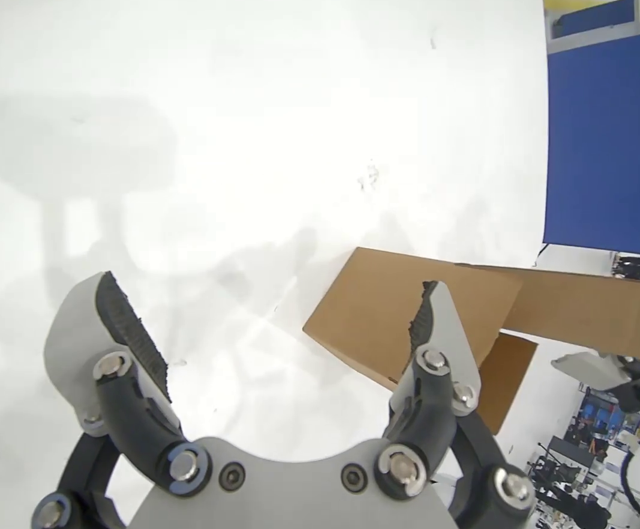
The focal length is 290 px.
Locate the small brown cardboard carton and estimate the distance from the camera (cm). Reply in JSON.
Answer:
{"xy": [362, 314], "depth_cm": 19.1}

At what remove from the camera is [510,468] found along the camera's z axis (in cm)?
7.0

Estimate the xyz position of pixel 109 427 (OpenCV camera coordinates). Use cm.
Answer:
(-4.8, 3.7, 5.8)

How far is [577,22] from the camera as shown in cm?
193.1

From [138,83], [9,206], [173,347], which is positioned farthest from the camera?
[173,347]

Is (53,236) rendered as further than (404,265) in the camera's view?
No

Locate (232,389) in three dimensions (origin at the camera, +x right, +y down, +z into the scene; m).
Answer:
(-0.058, 0.084, 0.184)

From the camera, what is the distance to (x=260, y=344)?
192mm

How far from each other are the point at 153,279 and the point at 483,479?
0.502ft

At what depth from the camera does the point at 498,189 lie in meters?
0.38

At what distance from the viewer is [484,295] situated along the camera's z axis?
0.15m

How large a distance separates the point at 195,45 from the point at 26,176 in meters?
0.10

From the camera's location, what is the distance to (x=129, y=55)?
0.12m

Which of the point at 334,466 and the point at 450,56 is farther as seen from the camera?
the point at 450,56

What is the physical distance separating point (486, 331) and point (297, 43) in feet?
0.63

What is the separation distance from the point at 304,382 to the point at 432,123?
0.25m

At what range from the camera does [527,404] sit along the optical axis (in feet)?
12.10

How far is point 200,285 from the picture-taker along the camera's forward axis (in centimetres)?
15.9
